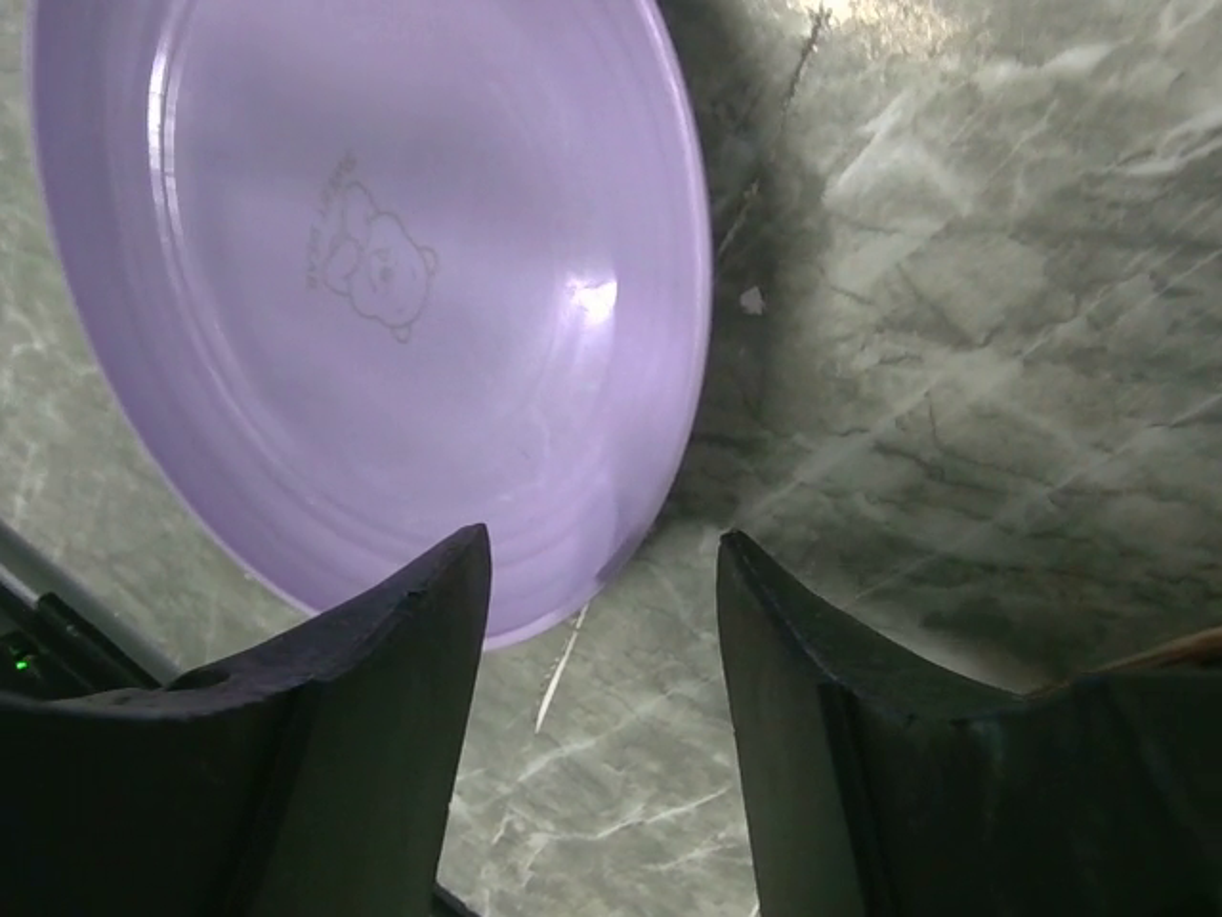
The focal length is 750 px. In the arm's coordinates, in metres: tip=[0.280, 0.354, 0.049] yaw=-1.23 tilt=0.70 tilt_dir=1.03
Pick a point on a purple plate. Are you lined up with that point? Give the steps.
Purple plate: at (384, 243)
Where the gripper would land if lowered vertically: (621, 529)
Gap right in the picture: about -0.079 m
Gap up in the picture: about 0.053 m
Picture right, in the arm's axes = (cos(yaw), sin(yaw)) = (cos(-1.23), sin(-1.23)) = (0.334, -0.942)
Picture up, in the arm's axes = (-sin(yaw), cos(yaw)) = (0.942, 0.334)
Move = gap right * picture right + gap up * picture up = -0.079 * (0.334, -0.942) + 0.053 * (0.942, 0.334) = (0.024, 0.092) m
Target = tip + move = (0.280, 0.354) + (0.024, 0.092) = (0.304, 0.446) m
Distance to move = sqrt(0.024^2 + 0.092^2) = 0.095 m
Lined up (within 0.02 m)? 0.095 >= 0.02, so no
